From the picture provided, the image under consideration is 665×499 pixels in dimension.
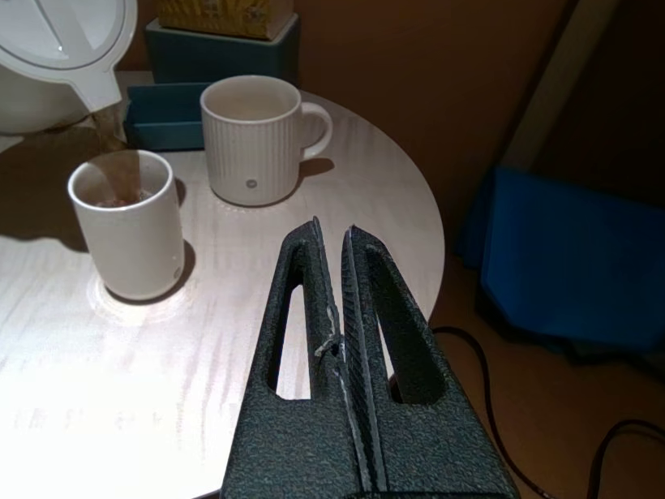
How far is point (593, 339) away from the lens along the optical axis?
700 millimetres

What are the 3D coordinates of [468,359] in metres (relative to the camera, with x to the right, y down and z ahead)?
(0.184, 0.151, 0.719)

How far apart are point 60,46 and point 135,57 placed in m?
0.443

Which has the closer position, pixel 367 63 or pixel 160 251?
pixel 160 251

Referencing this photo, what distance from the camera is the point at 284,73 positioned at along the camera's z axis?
0.603 meters

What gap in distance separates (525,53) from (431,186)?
25.1cm

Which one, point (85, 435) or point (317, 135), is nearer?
point (85, 435)

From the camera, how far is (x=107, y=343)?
0.374 m

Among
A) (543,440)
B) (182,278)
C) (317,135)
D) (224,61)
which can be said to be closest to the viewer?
(182,278)

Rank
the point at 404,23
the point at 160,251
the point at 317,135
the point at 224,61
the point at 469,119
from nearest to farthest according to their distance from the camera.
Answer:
the point at 160,251 → the point at 317,135 → the point at 224,61 → the point at 404,23 → the point at 469,119

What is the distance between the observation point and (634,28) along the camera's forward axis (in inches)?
26.72

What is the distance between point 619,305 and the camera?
71.3cm

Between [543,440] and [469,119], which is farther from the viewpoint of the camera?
[469,119]

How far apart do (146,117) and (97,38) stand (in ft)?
0.886

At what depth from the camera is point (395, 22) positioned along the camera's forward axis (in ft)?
2.297

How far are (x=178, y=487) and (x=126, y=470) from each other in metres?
0.035

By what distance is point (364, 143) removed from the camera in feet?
1.903

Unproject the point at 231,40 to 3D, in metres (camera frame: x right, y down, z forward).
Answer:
(-0.113, -0.231, 0.570)

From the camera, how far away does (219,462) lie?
31.3 centimetres

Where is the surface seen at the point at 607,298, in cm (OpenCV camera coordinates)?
(36.7, 6.6, 71.5)

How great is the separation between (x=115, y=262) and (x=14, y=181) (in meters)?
0.238

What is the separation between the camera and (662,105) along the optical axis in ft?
2.406

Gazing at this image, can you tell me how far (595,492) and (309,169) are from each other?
0.484 m
